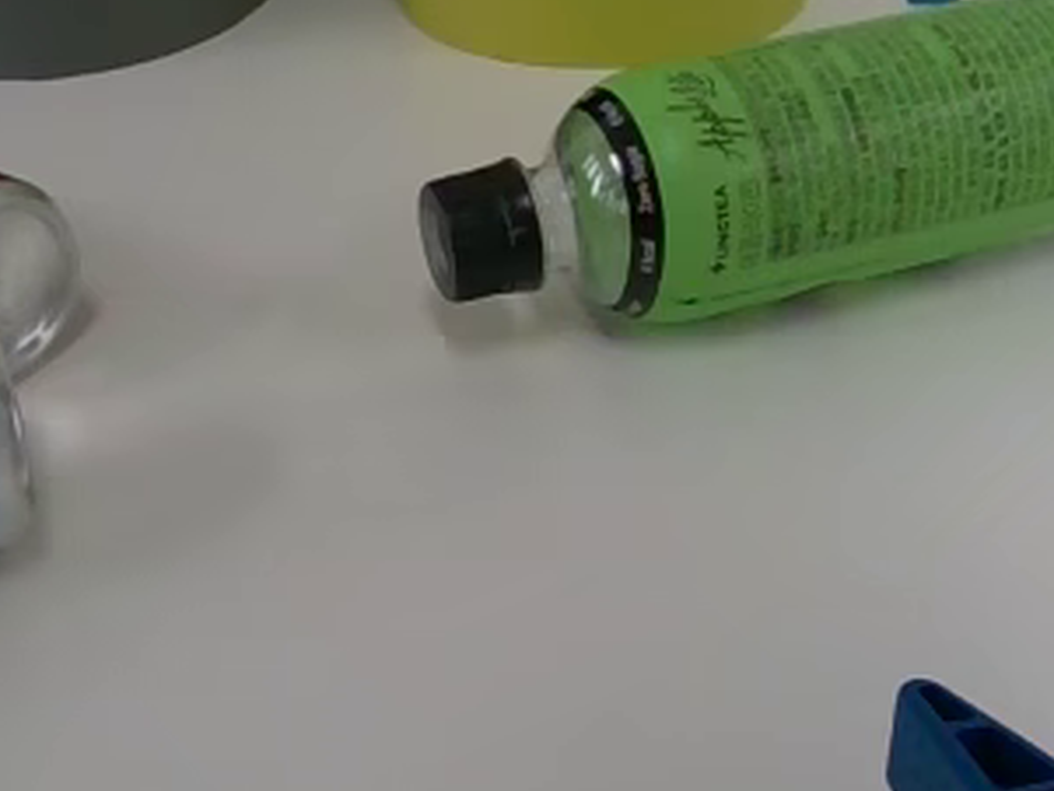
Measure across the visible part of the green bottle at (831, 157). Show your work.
Physical size ≈ 6.1 cm
Endpoints: (803, 36), (860, 282)
Size in the image = √((860 − 803)² + (282 − 36)²) = 253 px
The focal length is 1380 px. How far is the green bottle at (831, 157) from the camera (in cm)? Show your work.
Depth = focal length × physical size ÷ size in the image = 1380 × 6.1 ÷ 253 = 33.3 cm
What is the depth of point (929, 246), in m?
0.333
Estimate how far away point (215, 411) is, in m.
0.334
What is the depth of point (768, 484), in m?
0.297
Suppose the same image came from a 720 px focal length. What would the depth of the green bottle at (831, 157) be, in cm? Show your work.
Depth = focal length × physical size ÷ size in the image = 720 × 6.1 ÷ 253 = 17.4 cm
